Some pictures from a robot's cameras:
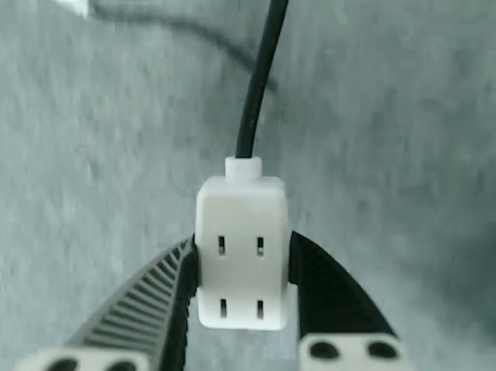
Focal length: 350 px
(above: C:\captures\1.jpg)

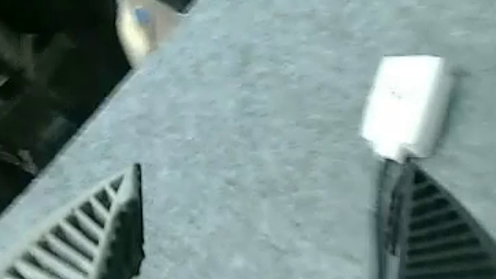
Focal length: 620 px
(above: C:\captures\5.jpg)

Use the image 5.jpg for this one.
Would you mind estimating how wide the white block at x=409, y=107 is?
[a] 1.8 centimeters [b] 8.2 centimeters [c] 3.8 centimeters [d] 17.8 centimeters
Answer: [c] 3.8 centimeters
